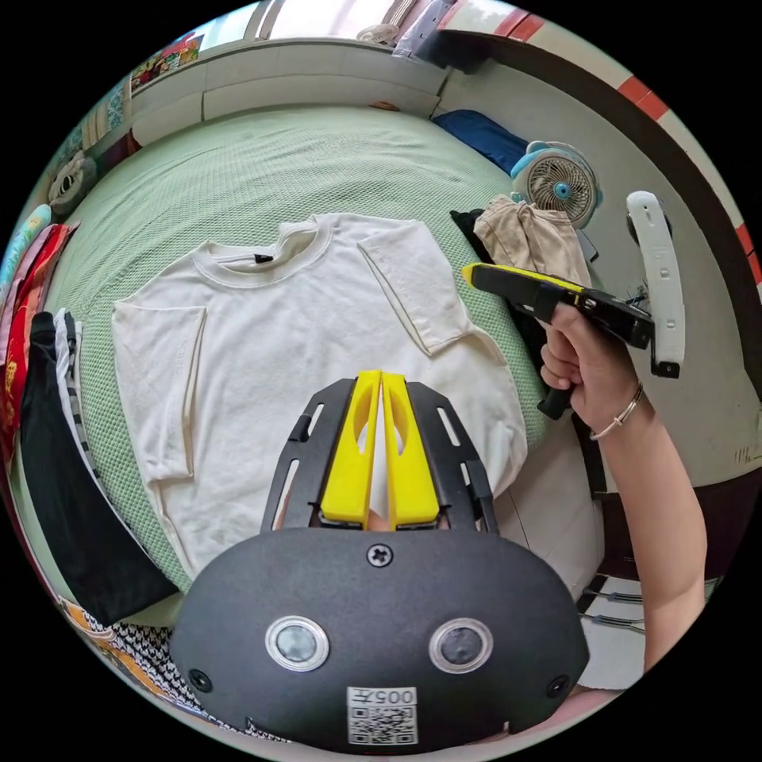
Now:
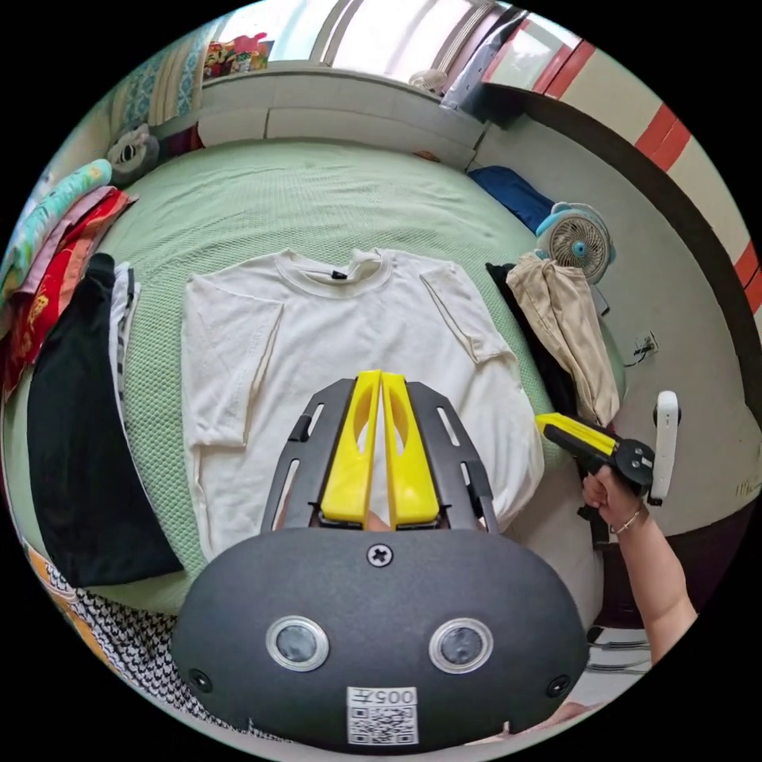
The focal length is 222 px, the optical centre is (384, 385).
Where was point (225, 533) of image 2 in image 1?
[199, 556]
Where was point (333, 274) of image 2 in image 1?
[256, 258]
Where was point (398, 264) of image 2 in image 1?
[341, 230]
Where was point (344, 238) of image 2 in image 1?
[272, 210]
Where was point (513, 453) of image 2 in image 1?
[489, 440]
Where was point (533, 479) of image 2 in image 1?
[514, 465]
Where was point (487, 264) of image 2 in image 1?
[452, 212]
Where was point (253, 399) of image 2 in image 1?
[188, 427]
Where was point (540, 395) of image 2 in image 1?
[524, 365]
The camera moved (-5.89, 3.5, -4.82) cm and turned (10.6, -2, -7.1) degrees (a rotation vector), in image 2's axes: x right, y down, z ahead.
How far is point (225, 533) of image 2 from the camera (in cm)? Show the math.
In image 1: (199, 556)
Lens distortion: too large to triangulate
Depth by eye ≈ 17.3 cm
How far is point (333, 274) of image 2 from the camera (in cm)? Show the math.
In image 1: (256, 258)
Lens distortion: too large to triangulate
Depth by eye ≈ 31.2 cm
